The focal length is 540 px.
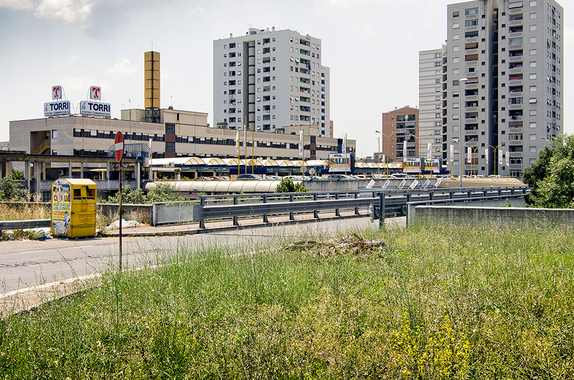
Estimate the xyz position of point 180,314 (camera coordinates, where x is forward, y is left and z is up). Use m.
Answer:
(5.75, 1.13, -1.32)

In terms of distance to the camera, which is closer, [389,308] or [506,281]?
[389,308]

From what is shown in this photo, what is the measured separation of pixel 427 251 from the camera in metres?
10.00

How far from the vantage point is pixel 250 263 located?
8.36 meters

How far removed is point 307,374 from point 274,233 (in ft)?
25.9

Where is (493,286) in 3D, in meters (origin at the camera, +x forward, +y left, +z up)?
(7.14, -2.70, -1.27)

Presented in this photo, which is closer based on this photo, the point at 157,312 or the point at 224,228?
the point at 157,312

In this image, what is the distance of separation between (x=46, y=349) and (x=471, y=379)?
12.5ft

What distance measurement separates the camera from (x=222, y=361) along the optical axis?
472 cm

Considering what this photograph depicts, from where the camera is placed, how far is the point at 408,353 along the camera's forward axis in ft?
15.8

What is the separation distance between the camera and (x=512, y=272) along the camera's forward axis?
7912 mm

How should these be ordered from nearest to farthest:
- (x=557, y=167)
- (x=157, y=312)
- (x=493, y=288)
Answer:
(x=157, y=312) < (x=493, y=288) < (x=557, y=167)

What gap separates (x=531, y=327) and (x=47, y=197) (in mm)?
57194

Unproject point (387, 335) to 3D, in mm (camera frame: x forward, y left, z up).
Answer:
(5390, -997, -1442)

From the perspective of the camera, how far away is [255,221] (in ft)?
76.1

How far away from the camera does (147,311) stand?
5.86 m

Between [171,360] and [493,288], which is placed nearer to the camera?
[171,360]

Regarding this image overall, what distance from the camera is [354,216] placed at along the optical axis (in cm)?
2628

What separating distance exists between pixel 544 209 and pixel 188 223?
42.2 feet

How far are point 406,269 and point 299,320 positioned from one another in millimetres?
3209

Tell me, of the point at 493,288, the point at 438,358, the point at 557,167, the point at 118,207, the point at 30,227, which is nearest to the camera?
the point at 438,358

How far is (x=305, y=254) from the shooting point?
953cm

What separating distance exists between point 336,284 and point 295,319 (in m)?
1.43
